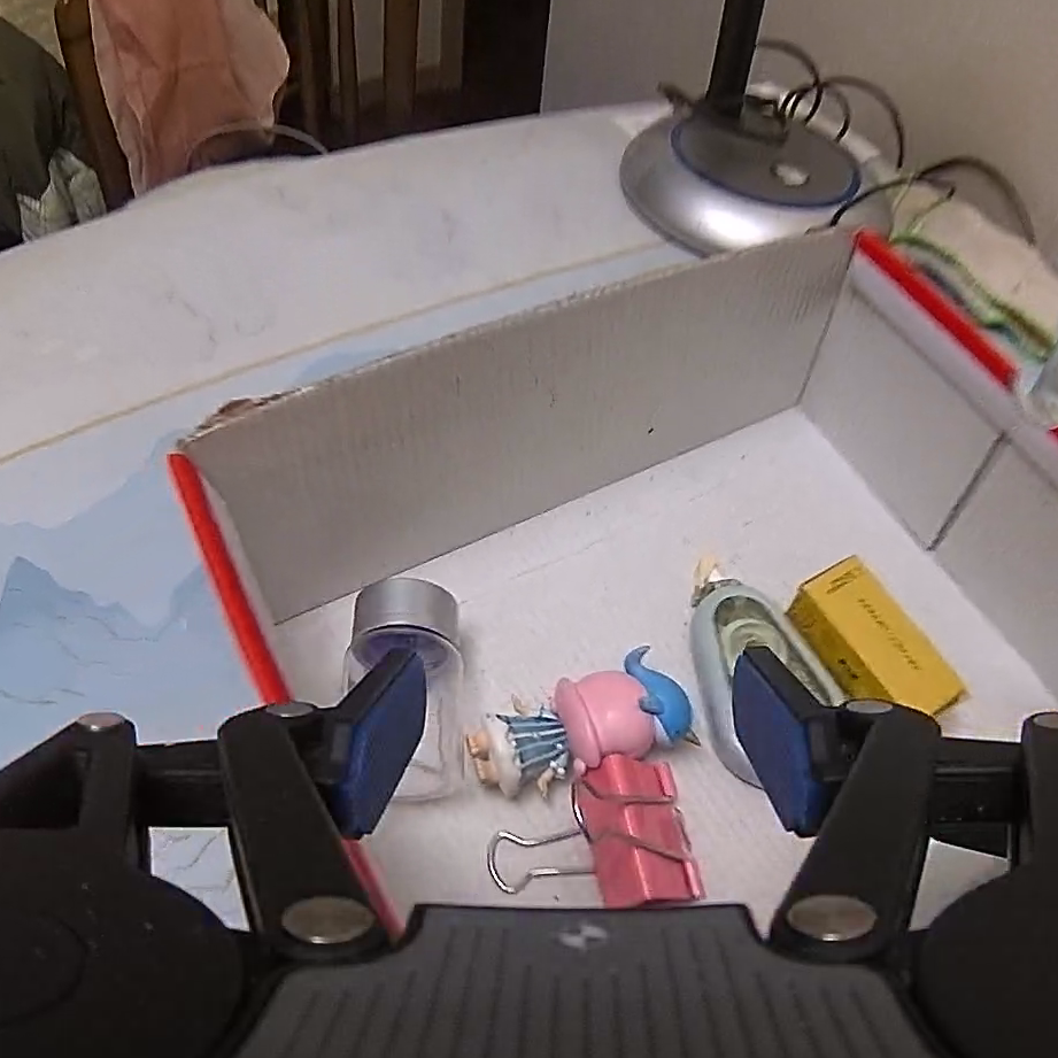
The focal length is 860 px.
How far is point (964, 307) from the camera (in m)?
0.51
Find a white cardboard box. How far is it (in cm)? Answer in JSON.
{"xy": [790, 408], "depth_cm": 42.7}
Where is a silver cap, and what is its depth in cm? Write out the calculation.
Pixel: (401, 600)
Edge pixels: (355, 605), (458, 613)
Span in the image = √((458 − 355)² + (613 − 605)²) = 103 px
True span ≈ 3.6 cm
Depth = focal length × true span ÷ span in the image = 860 × 3.6 ÷ 103 = 30.1 cm
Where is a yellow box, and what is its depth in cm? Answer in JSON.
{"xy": [841, 610], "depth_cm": 31.3}
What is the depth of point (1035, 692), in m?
0.33
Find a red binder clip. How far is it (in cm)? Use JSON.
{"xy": [624, 802], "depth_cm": 27.1}
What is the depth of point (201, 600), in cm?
32.8
